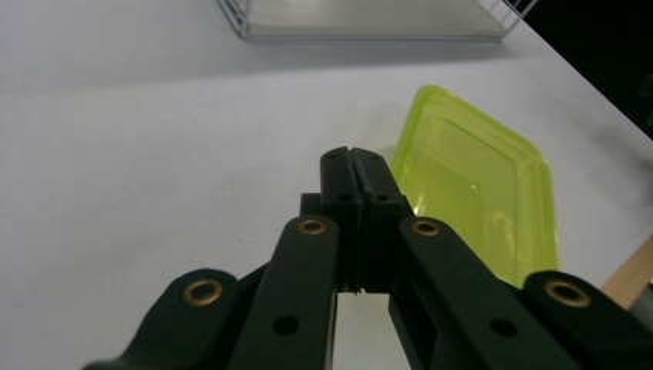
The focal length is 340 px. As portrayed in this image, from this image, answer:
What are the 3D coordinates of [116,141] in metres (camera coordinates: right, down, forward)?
(-0.116, -0.024, 0.183)

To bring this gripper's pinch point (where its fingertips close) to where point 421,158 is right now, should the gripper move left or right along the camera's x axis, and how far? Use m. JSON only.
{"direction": "right", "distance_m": 0.070}

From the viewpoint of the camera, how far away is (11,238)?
0.466ft

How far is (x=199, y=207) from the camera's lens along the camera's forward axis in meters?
0.180

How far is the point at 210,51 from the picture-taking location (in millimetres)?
250

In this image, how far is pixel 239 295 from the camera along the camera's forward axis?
0.061 metres

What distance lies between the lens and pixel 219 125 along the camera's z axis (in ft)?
0.705

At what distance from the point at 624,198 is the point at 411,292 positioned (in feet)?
1.368

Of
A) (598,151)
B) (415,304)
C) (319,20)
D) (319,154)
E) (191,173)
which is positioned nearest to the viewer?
(415,304)

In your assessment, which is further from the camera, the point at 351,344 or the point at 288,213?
the point at 288,213

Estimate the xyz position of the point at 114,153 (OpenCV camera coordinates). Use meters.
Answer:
(-0.114, -0.017, 0.178)

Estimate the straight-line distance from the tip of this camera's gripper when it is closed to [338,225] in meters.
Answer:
0.034

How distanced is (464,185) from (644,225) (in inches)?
9.23

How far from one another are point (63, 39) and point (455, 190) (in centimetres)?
28.6

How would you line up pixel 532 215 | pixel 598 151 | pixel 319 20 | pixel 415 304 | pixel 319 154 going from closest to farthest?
pixel 415 304 < pixel 319 154 < pixel 532 215 < pixel 319 20 < pixel 598 151

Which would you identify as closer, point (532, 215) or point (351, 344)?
point (351, 344)

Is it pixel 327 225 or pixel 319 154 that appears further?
pixel 319 154

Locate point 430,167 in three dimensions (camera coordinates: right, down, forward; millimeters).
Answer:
(82, -14, 264)

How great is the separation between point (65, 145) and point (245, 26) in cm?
16.2

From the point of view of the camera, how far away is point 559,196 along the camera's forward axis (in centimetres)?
31.6

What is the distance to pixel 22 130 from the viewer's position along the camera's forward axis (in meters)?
0.168

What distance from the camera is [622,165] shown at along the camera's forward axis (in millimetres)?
400

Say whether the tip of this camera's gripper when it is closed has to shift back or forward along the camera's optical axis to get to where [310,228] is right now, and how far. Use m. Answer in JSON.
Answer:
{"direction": "back", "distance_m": 0.029}

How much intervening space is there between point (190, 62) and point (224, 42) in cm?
4.0

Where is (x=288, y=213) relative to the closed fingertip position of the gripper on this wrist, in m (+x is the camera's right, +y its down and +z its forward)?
(-0.027, 0.021, 0.091)

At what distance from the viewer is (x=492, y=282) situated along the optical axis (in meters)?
0.060

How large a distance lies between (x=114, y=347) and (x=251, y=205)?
0.296 ft
